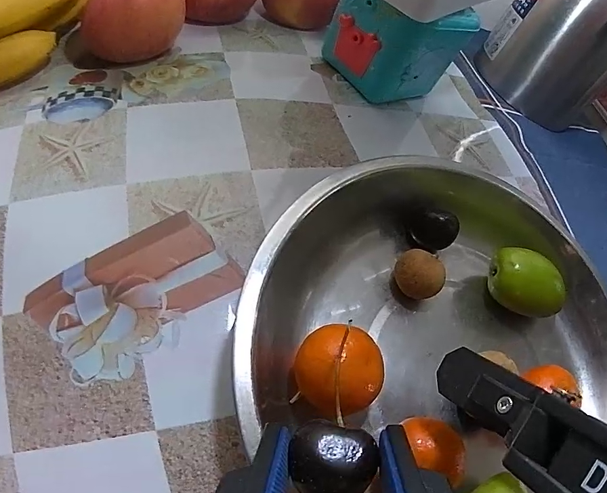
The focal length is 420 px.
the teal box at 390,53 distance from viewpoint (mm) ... 245
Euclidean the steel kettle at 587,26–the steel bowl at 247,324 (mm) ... 372
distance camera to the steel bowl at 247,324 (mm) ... 145
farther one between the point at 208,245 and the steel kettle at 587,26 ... steel kettle at 587,26
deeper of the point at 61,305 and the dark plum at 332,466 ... point at 61,305
